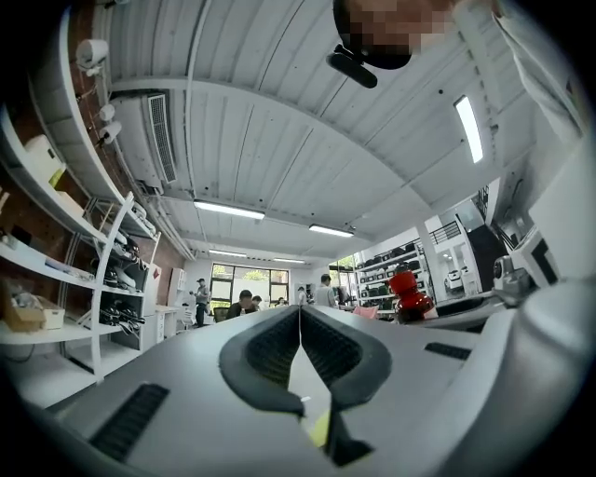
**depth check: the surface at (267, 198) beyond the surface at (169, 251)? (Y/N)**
N.

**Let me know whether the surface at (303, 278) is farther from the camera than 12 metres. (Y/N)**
N.

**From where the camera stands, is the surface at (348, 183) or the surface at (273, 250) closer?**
surface at (348, 183)

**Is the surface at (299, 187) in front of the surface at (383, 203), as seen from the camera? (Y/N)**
Y.

